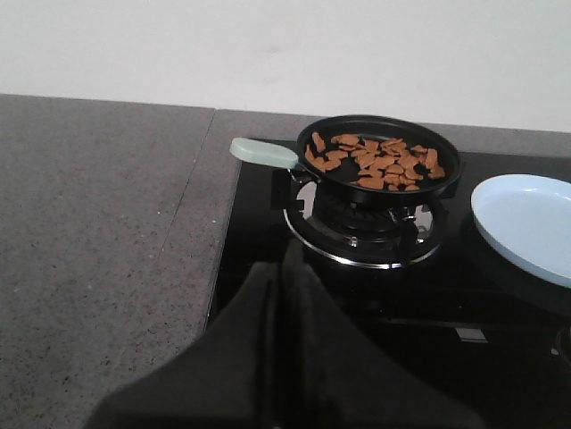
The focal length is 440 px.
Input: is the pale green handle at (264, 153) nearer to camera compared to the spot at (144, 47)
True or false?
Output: true
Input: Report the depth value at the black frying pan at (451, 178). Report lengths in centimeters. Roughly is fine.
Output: approximately 41 cm
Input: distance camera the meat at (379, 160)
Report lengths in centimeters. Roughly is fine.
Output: approximately 46 cm
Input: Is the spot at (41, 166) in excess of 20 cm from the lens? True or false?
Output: true
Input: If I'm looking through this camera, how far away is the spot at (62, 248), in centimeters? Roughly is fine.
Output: approximately 43 cm
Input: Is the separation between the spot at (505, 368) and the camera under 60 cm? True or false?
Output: true
